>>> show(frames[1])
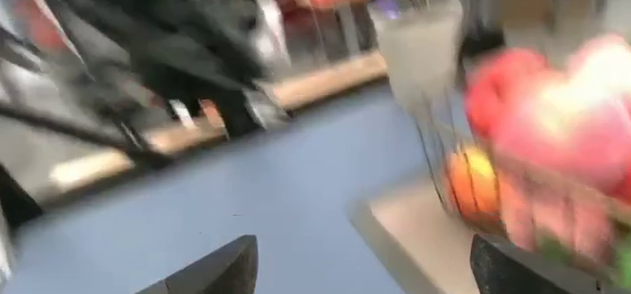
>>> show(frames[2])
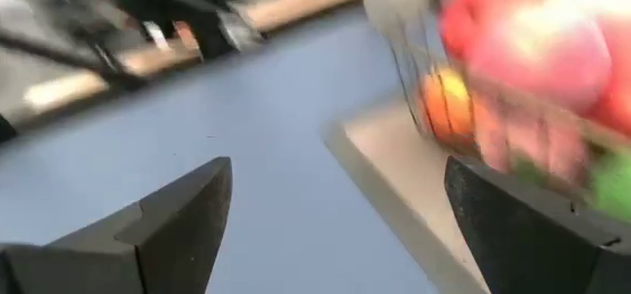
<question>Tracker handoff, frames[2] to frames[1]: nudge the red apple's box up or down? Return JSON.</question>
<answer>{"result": "down"}</answer>
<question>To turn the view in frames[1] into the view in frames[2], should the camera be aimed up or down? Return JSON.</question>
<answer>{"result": "down"}</answer>
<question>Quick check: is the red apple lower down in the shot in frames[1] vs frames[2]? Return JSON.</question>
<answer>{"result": "yes"}</answer>
